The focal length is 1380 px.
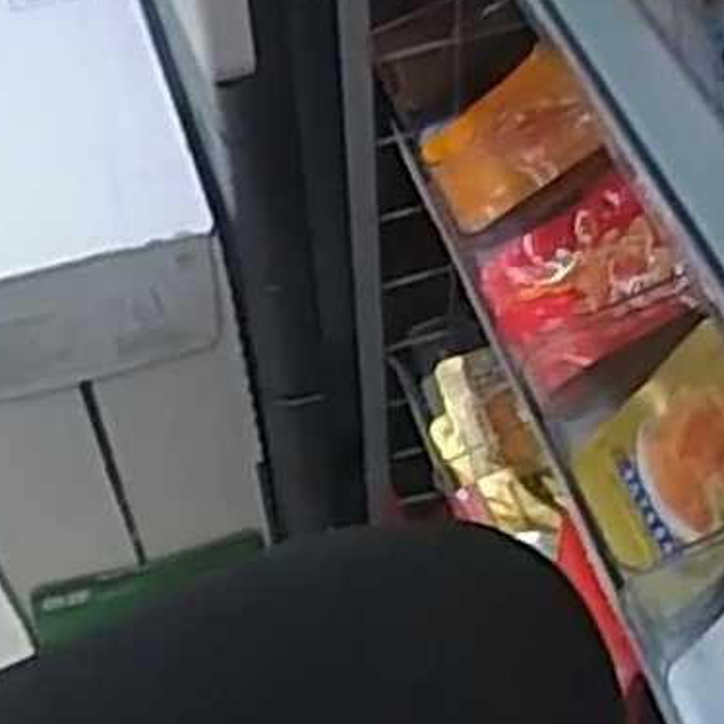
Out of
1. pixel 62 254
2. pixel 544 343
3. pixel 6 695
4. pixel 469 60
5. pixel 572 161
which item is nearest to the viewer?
pixel 6 695

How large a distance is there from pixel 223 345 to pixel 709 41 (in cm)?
47.7

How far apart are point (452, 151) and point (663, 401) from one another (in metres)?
0.171

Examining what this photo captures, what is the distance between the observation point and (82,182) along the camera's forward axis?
29.84 inches

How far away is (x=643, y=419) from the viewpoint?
48.3 cm

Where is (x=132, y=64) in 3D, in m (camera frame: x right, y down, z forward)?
(-0.140, -0.182, 0.841)

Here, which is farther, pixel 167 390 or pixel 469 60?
pixel 167 390

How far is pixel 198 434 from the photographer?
2.727 ft

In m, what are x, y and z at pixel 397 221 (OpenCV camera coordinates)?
(0.018, -0.072, 0.703)

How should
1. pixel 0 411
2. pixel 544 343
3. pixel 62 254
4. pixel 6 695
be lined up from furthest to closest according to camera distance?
pixel 0 411
pixel 62 254
pixel 544 343
pixel 6 695

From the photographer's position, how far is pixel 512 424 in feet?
2.362

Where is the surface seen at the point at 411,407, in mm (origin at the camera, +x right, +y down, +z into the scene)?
(28, 26, 793)

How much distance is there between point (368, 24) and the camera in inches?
23.50

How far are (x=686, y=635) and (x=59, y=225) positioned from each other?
416 millimetres

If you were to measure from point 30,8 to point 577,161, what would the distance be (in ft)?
1.450

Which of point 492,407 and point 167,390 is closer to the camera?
point 492,407

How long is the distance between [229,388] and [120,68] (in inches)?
8.13

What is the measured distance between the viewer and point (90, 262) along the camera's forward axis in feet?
2.388

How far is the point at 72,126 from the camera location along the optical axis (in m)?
0.799

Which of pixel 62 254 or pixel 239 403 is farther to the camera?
pixel 239 403

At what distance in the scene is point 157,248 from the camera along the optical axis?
737 millimetres

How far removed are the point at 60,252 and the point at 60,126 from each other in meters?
0.110

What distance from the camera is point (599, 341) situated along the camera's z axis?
50.7 centimetres
